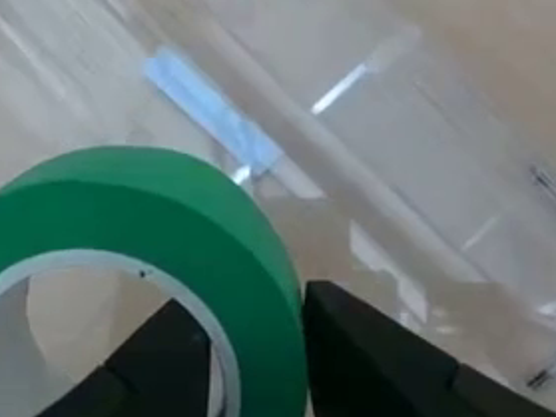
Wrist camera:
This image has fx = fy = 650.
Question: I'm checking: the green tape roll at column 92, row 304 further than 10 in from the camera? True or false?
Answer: false

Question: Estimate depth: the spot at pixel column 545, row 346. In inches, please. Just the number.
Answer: 6.7

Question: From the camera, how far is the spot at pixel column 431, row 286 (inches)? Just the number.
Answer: 6.8

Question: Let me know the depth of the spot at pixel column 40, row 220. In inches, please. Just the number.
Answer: 3.4

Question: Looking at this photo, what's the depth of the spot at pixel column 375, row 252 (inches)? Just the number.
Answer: 6.8

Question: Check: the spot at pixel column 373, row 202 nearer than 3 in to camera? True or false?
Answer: false

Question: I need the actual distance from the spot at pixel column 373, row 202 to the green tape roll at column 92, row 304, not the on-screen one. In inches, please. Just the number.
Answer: 3.2

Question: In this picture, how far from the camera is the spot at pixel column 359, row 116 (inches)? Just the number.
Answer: 6.9

